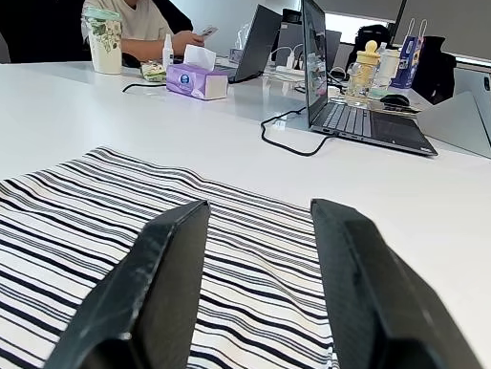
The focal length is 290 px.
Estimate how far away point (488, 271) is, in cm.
27.6
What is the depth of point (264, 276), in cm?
21.9
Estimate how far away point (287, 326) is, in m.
0.184
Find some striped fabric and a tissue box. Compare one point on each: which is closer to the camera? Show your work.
Striped fabric: at (43, 233), depth ~ 22.4 cm
Tissue box: at (190, 80), depth ~ 70.9 cm
Comparison: 22.4 < 70.9
Closer to the camera: striped fabric
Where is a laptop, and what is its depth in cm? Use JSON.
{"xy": [353, 123], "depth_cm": 68.6}
